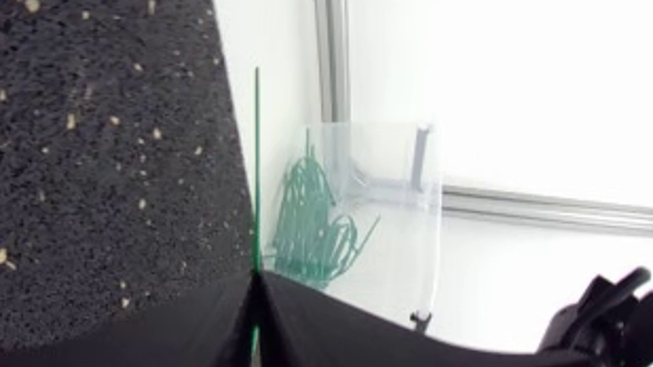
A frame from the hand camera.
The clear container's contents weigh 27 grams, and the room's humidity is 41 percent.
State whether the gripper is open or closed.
It is closed on a thin strand.
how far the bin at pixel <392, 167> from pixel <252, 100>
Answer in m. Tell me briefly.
Approximately 0.205 m.
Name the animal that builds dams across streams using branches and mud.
The beaver
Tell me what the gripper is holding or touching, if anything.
It is holding a thin green strand.
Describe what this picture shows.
A gripper holds a thin green strand upright beside a clear container of similar green strands, with a dark speckled surface on the left and metal rails on a white background.
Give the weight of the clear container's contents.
27 grams
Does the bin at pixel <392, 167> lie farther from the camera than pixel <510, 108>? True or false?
false
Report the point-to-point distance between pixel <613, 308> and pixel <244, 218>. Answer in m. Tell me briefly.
roughly 0.285 m
